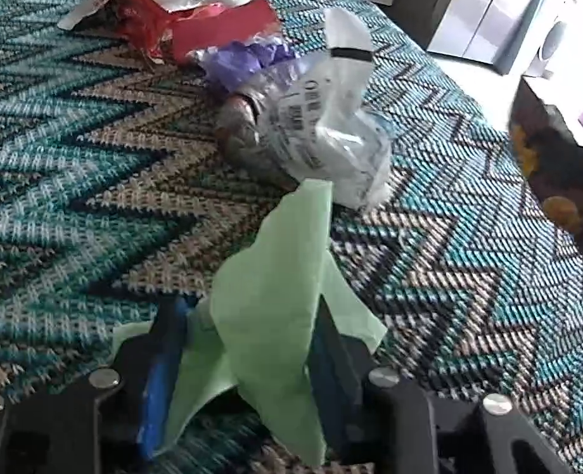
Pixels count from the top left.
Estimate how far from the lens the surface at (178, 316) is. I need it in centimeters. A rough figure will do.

approximately 10 centimeters

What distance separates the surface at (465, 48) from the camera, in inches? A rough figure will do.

approximately 79 inches

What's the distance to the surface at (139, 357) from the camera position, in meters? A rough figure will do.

approximately 0.09 meters

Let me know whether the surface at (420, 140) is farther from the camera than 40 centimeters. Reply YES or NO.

NO

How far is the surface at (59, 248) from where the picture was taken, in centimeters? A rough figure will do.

approximately 13 centimeters

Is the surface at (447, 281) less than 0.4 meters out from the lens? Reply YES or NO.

YES

